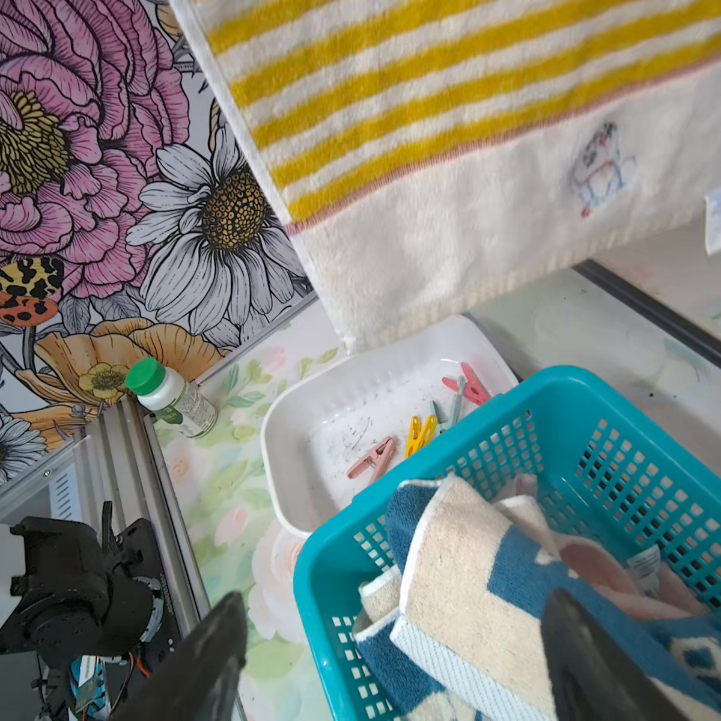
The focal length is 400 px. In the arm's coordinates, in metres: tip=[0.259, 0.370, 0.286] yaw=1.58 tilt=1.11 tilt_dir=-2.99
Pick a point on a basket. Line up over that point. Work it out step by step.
Basket: pixel (606, 435)
Going straight down, the gripper lands at: (476, 656)
Offset right in the picture ~ 0.106 m
Offset up in the picture ~ 0.128 m
Picture right, in the arm's axes = (cos(yaw), sin(yaw)) = (cos(1.58), sin(1.58)) = (-0.009, 1.000)
Picture up, in the arm's axes = (-sin(yaw), cos(yaw)) = (-1.000, -0.009)
Move = offset right * picture right + offset up * picture up = 0.106 * (-0.009, 1.000) + 0.128 * (-1.000, -0.009) = (-0.129, 0.105) m
New position = tip + move = (0.259, 0.370) + (-0.129, 0.105) = (0.130, 0.475) m
Distance to move = sqrt((-0.129)**2 + 0.105**2) = 0.166 m
Already lined up (within 0.02 m)? 0.166 >= 0.02, so no
